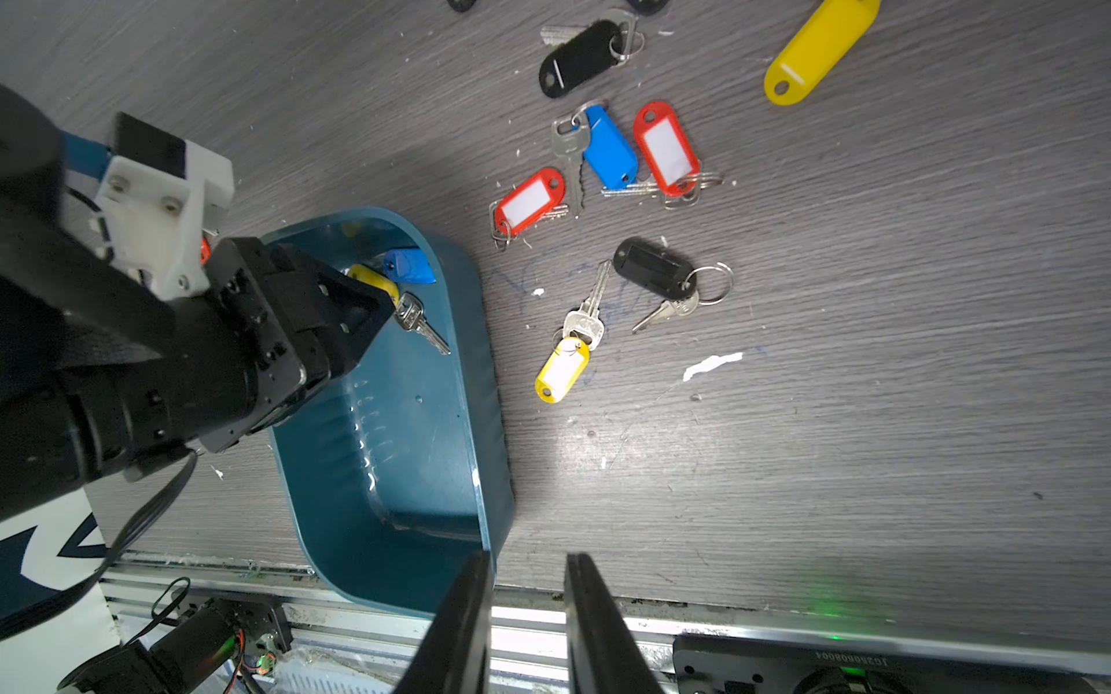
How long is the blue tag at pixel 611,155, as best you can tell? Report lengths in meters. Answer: My estimate is 0.038 meters.
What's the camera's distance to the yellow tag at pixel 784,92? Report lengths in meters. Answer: I'd say 0.190 meters.
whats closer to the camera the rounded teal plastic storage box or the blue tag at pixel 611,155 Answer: The blue tag, by the look of it.
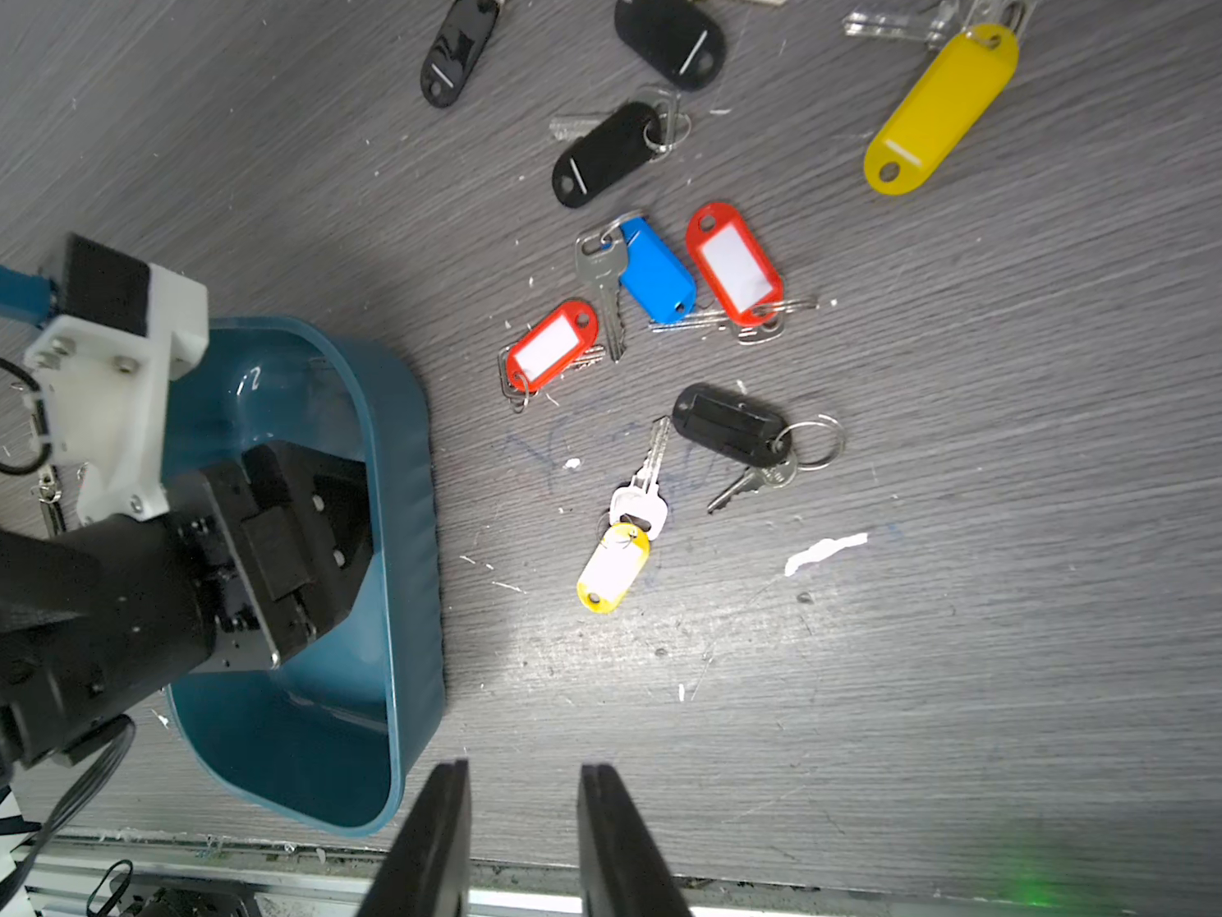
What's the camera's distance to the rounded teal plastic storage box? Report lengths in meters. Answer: I'd say 0.343 meters.
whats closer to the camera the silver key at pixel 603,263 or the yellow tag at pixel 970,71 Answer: The yellow tag, by the look of it.
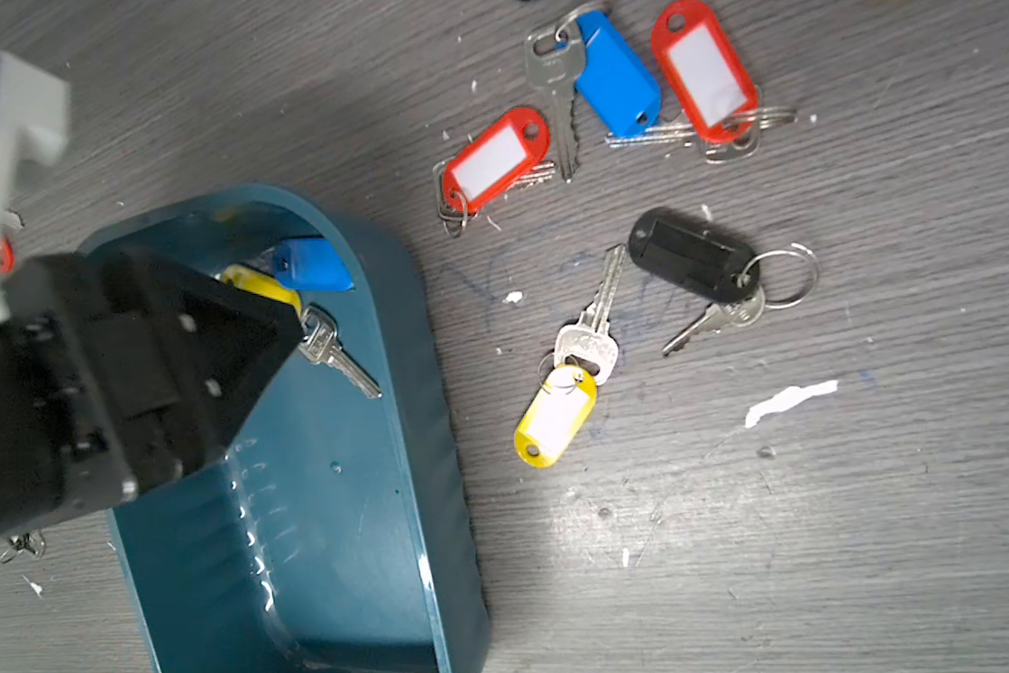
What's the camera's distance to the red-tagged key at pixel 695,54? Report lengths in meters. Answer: I'd say 0.211 meters.
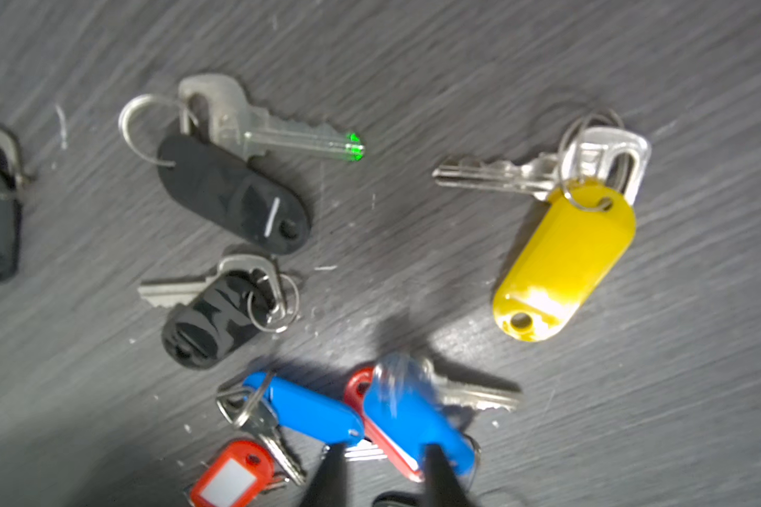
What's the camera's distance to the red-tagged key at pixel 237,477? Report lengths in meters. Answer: I'd say 0.152 meters.
